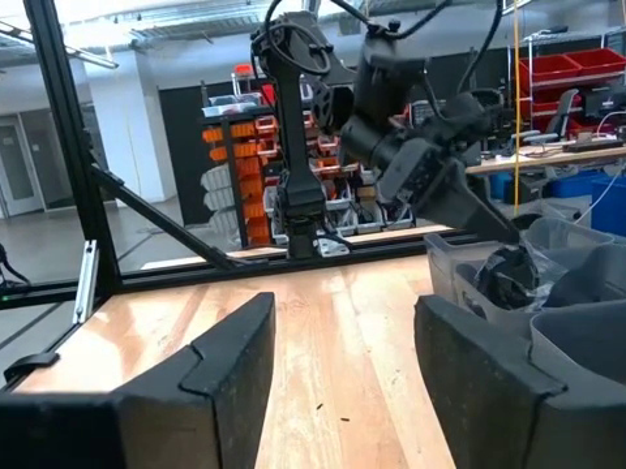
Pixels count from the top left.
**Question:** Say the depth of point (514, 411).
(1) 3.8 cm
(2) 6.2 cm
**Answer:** 2

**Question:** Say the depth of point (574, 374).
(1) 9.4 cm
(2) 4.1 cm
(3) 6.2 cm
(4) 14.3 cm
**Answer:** 3

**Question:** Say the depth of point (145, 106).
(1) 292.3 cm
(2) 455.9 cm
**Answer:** 2

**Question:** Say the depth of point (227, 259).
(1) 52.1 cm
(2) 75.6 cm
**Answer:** 2

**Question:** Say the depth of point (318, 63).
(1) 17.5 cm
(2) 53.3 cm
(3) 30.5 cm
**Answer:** 2

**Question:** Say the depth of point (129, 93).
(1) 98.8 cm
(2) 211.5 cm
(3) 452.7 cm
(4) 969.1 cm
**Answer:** 3

